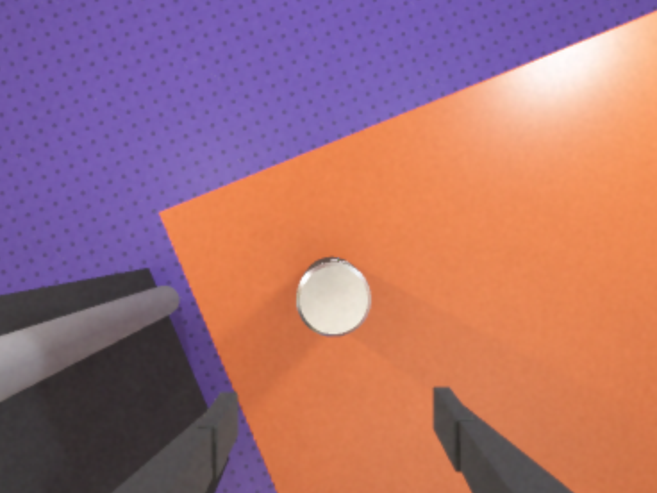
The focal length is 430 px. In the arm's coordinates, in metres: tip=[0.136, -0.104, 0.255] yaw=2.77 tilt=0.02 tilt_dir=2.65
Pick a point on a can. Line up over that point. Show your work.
Can: pixel (332, 297)
Where the gripper would land: (327, 298)
Gap right in the image ≈ 0.006 m
Gap up in the image ≈ 0.001 m
Image right, in the arm's axes = (cos(yaw), sin(yaw)) = (cos(2.77), sin(2.77)) = (-0.932, 0.363)
Image up, in the arm's axes = (-sin(yaw), cos(yaw)) = (-0.363, -0.932)
Move = gap right * image right + gap up * image up = 0.006 * (-0.932, 0.363) + 0.001 * (-0.363, -0.932) = (-0.006, 0.001) m
New position = tip + move = (0.136, -0.104) + (-0.006, 0.001) = (0.130, -0.103) m
Distance to move = sqrt((-0.006)^2 + 0.001^2) = 0.006 m
Lined up before the move (within 0.02 m)? 0.006 < 0.02, so yes
